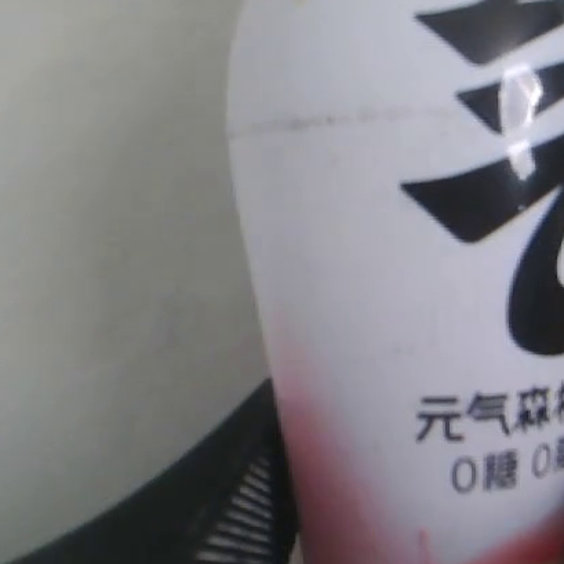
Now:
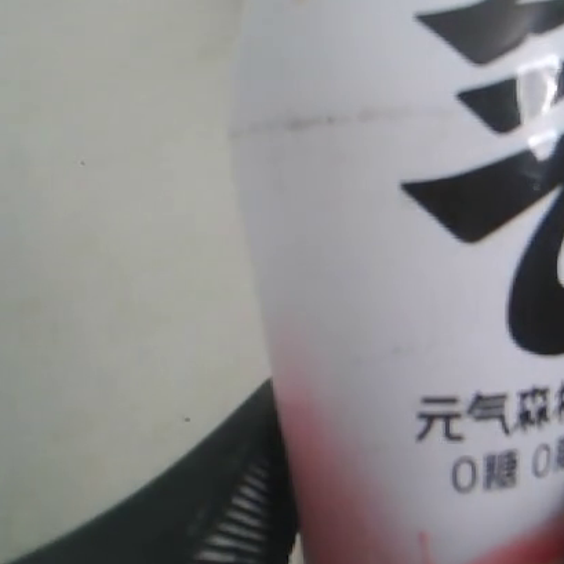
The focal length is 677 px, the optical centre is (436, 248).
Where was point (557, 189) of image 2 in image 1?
moved
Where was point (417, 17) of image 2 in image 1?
moved
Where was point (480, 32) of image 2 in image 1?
moved
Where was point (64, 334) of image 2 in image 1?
out of view
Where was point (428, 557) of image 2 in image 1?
moved
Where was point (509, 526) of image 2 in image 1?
moved
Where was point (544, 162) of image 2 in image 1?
moved
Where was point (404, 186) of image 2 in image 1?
moved
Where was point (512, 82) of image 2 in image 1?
moved
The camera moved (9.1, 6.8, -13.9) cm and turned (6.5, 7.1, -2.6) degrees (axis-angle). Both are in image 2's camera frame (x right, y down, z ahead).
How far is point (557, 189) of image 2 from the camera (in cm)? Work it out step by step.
Match in image 1: it moved, so can't triangulate
Estimated depth ≈ 8.8 cm
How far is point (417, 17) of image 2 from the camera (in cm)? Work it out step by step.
Match in image 1: it moved, so can't triangulate
Estimated depth ≈ 8.4 cm
